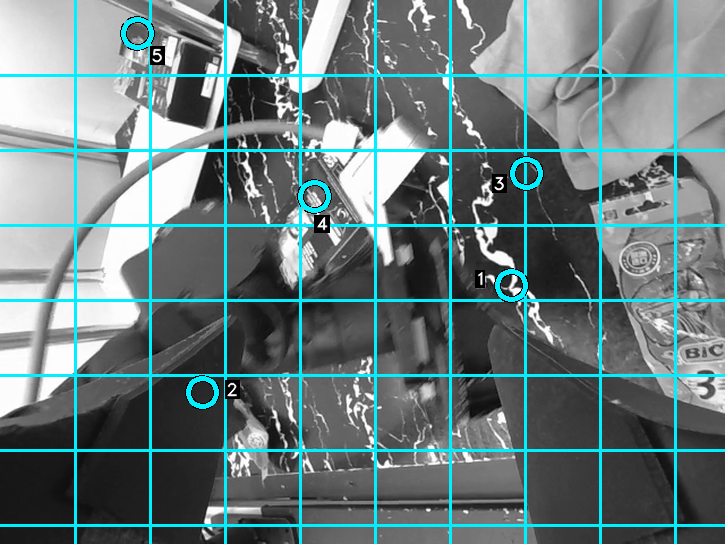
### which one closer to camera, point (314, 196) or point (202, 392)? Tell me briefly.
Looks like point (202, 392).

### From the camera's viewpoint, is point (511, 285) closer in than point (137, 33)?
yes

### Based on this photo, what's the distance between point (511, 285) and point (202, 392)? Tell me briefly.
It comes to 12.8 in.

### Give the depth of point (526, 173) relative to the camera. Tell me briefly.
Looks like 15.1 in.

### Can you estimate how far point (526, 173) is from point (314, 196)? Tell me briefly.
I get 8.3 in.

